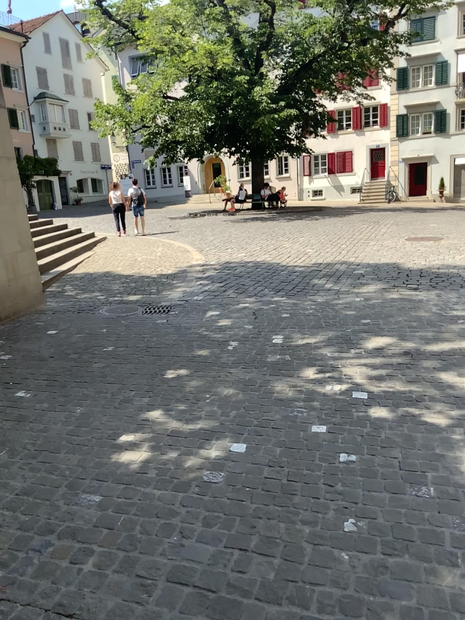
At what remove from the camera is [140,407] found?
3.40 metres

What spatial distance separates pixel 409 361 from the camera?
4.08m

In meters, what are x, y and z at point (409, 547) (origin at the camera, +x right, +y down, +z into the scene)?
(0.68, 0.93, 2.00)

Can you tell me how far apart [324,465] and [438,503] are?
566 millimetres

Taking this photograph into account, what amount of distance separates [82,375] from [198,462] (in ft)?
5.64

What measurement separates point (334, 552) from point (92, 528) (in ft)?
3.31

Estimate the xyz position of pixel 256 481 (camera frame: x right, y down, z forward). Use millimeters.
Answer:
(112, 839, 2484)

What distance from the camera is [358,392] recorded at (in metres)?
3.53

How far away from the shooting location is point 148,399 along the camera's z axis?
352 centimetres

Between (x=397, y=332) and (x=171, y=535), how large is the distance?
3.28 meters

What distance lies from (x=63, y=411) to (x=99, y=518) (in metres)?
1.27

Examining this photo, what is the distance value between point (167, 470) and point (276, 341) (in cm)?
224

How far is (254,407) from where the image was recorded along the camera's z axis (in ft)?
11.0

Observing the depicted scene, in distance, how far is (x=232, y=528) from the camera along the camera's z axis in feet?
7.05

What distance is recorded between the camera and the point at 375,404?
3330mm

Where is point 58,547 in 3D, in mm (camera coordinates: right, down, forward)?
(-710, 968, 2084)

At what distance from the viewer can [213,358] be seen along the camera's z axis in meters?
4.28

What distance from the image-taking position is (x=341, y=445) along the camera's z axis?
281cm
